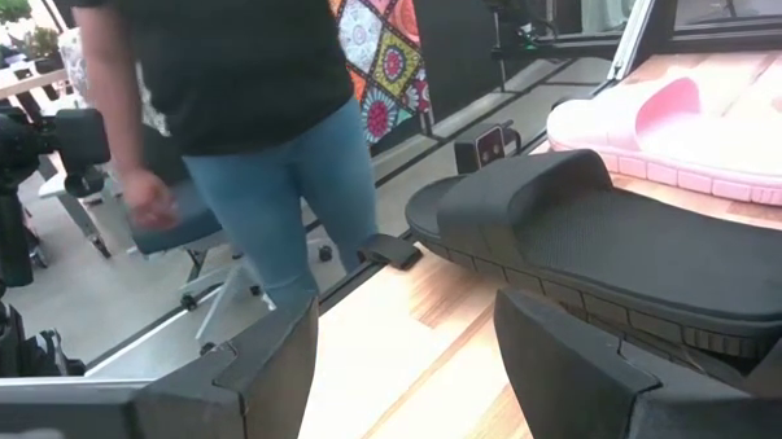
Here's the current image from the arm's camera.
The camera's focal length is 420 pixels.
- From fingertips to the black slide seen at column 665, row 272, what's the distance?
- 6.6 in
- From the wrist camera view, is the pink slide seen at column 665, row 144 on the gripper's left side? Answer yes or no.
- no
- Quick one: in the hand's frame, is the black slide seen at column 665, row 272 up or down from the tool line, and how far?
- down: 1.4 in
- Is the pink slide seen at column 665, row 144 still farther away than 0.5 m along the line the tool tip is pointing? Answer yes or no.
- no
